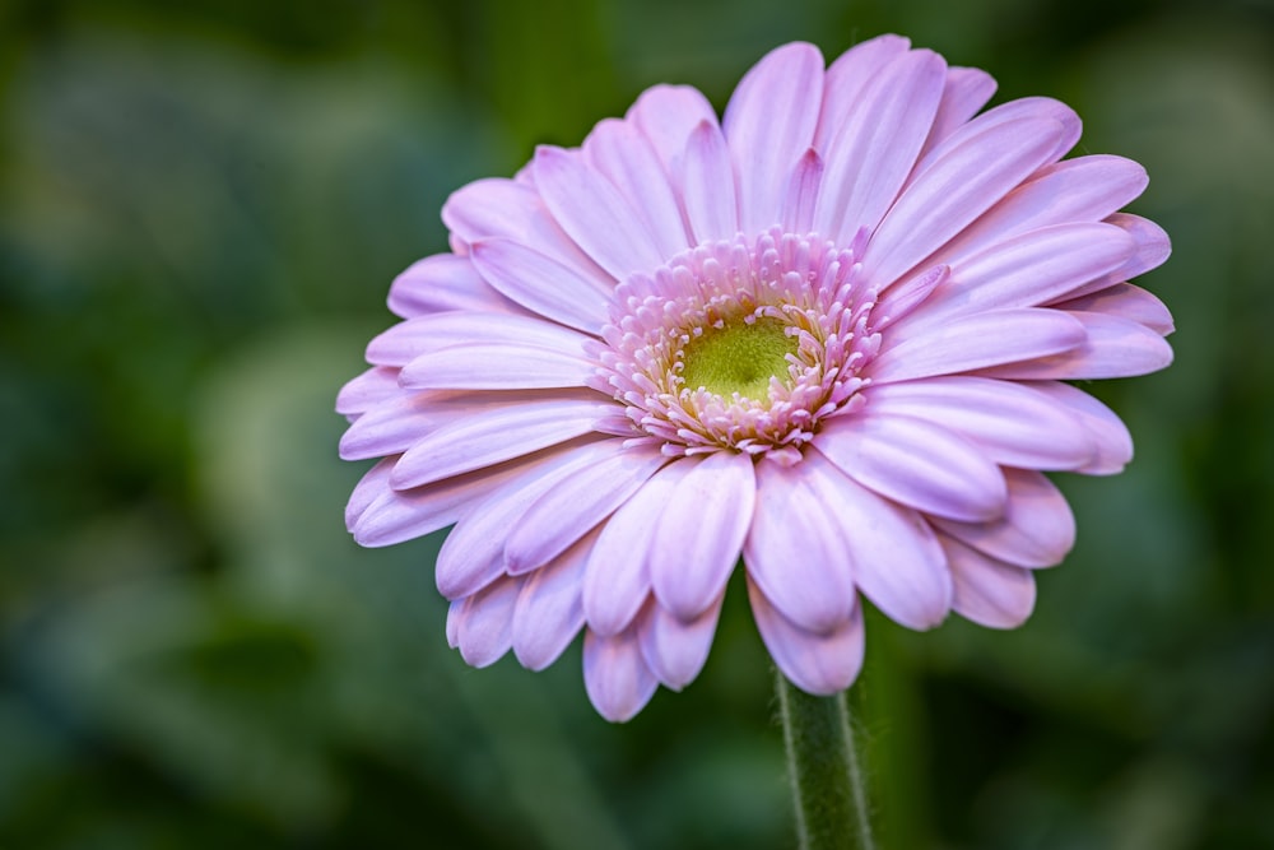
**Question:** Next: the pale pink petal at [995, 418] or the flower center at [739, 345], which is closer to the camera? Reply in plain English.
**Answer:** Closer: the pale pink petal

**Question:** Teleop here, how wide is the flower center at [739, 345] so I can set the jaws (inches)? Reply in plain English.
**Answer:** About 1.4 inches, judging by the image.

